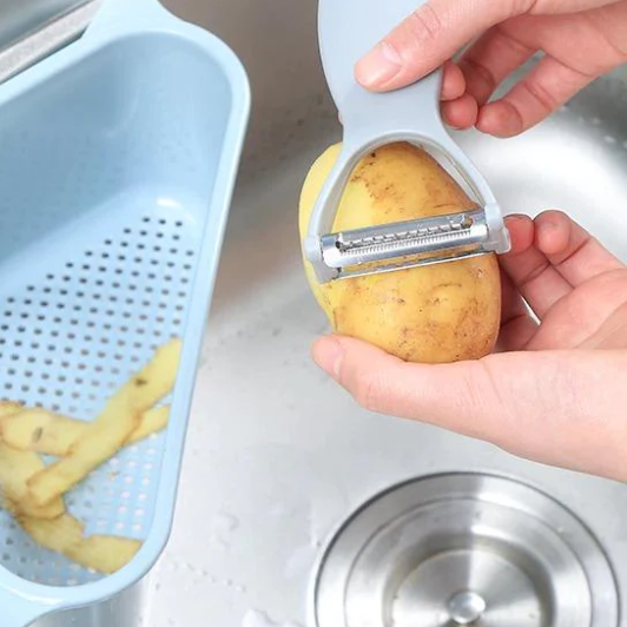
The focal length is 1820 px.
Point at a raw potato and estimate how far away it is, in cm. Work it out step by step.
Position in the image: (407, 294)
Endpoints: (338, 145), (454, 360)
Size in the image = √((454 − 338)² + (360 − 145)²) = 244 px
Physical size ≈ 8.5 cm
Distance = focal length × physical size ÷ size in the image = 1820 × 8.5 ÷ 244 = 63.4 cm
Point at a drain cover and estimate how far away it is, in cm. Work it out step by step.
Position in the image: (466, 608)
Endpoints: (315, 592), (616, 622)
Size in the image = √((616 − 315)² + (622 − 592)²) = 302 px
Physical size ≈ 12.5 cm
Distance = focal length × physical size ÷ size in the image = 1820 × 12.5 ÷ 302 = 75.3 cm
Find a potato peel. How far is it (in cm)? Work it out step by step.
Position in the image: (76, 460)
Endpoints: (21, 528), (172, 340)
Size in the image = √((172 − 21)² + (528 − 340)²) = 241 px
Physical size ≈ 9.4 cm
Distance = focal length × physical size ÷ size in the image = 1820 × 9.4 ÷ 241 = 71.0 cm
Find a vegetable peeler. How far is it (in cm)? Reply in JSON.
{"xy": [381, 119], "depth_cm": 64.4}
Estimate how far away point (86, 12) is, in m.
0.723
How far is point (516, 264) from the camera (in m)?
0.722
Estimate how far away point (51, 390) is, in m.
0.728
